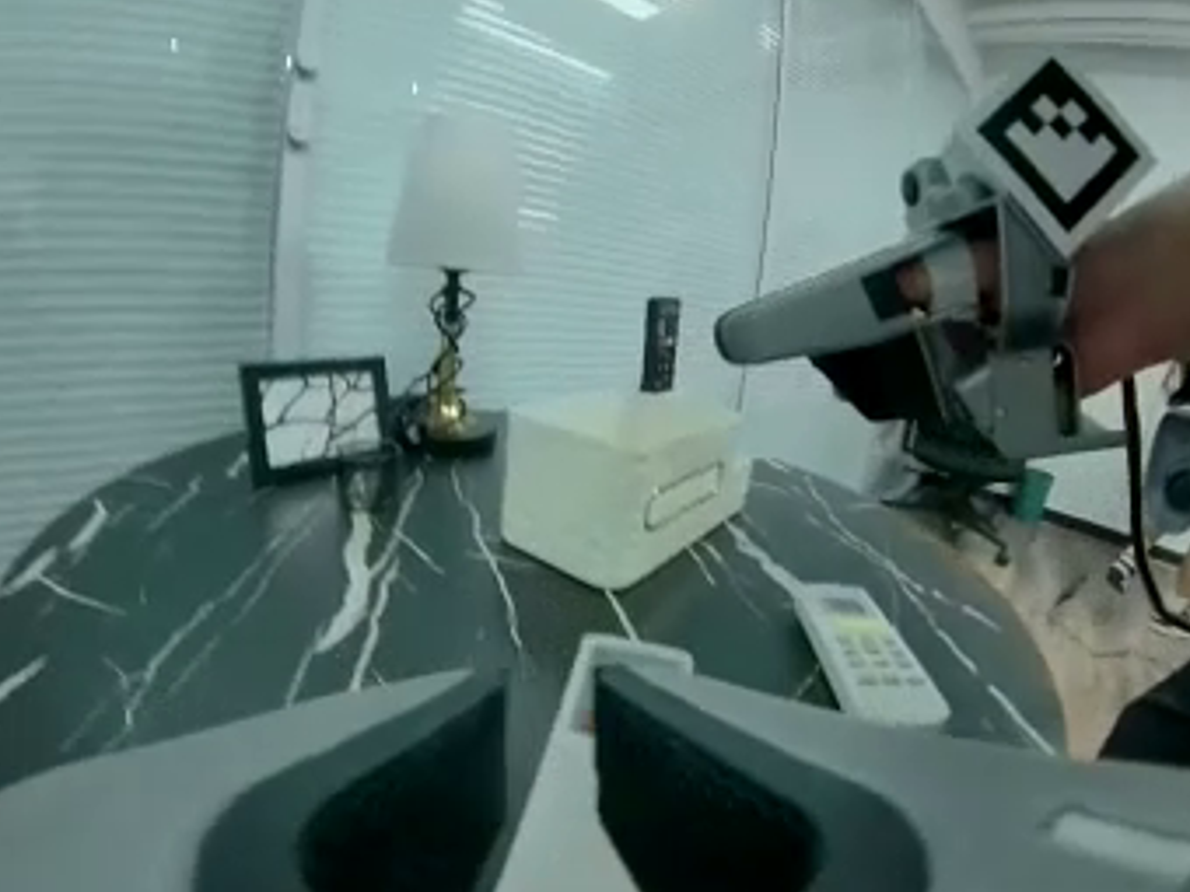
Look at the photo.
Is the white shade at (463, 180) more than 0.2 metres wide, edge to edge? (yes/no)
no
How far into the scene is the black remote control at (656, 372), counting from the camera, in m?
0.502 metres
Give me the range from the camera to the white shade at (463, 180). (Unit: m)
0.516 metres
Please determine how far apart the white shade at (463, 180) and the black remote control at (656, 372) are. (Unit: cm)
28.1 centimetres
